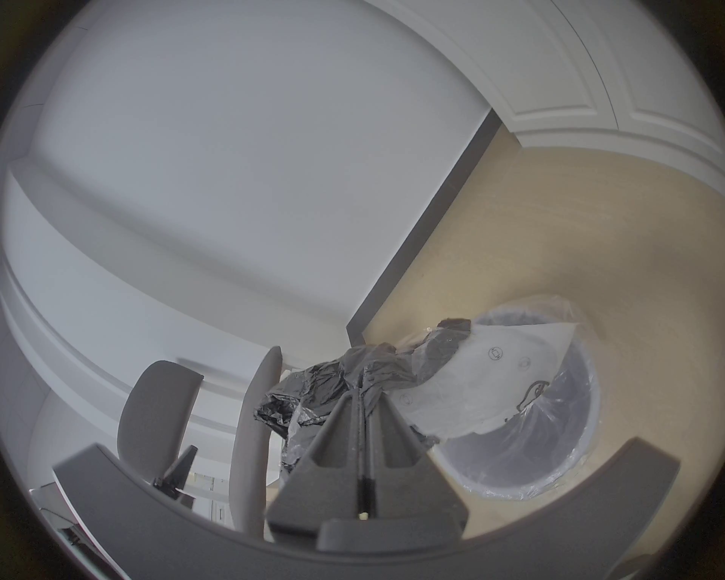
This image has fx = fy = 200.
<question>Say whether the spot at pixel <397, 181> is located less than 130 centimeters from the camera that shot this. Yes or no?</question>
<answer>yes</answer>
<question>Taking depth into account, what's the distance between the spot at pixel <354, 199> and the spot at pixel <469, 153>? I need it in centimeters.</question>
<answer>55.8 centimeters</answer>
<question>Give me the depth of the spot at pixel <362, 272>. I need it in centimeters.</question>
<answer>81.6 centimeters</answer>
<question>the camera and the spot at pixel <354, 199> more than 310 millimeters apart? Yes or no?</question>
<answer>yes</answer>
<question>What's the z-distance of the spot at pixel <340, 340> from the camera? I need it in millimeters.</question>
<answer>803 millimeters</answer>
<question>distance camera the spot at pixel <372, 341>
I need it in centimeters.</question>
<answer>85.6 centimeters</answer>
